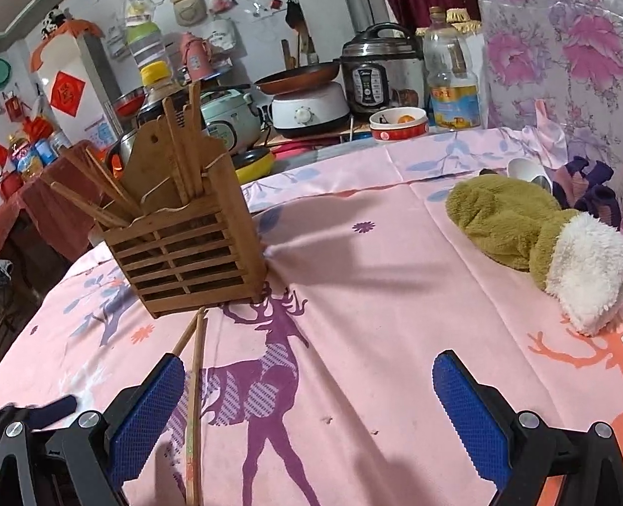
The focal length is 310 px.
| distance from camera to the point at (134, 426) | 6.7cm |
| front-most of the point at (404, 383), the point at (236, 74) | the point at (404, 383) |
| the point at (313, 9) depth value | 159.5cm |
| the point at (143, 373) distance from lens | 24.4cm |
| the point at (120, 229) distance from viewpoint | 26.1cm |
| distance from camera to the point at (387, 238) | 31.7cm |
